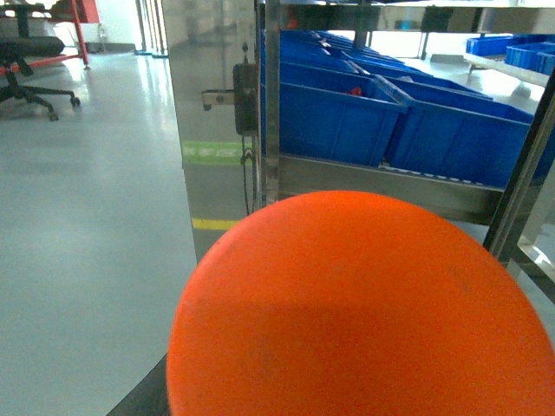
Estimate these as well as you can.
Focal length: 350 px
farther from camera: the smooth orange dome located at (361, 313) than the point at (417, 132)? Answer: No
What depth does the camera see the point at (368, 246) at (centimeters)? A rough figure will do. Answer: 7 cm
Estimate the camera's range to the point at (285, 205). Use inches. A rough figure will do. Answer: 3 in
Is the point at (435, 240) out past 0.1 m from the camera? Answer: No
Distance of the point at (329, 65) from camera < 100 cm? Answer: No
